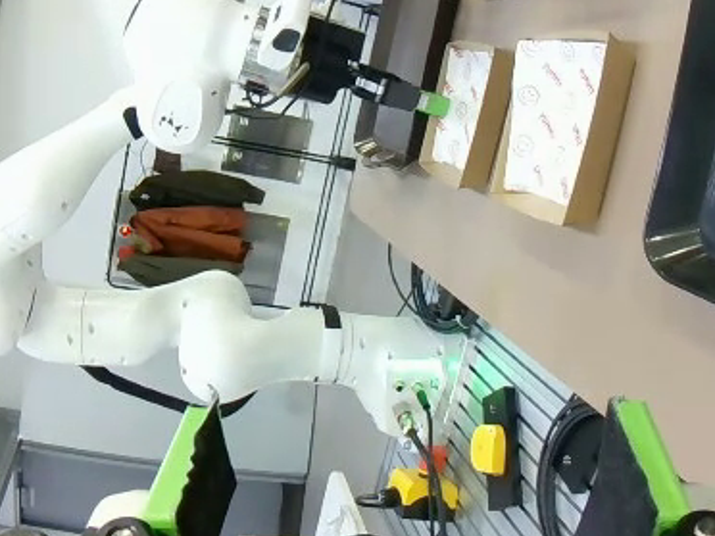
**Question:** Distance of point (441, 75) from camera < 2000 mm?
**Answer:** Yes.

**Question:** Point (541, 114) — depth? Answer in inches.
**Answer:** 21.7 in.

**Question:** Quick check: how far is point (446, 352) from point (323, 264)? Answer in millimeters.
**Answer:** 3594 mm.

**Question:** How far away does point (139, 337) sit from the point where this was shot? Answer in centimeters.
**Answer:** 92.3 cm.

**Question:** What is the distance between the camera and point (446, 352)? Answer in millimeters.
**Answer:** 1021 mm.

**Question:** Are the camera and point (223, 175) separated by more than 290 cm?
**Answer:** Yes.

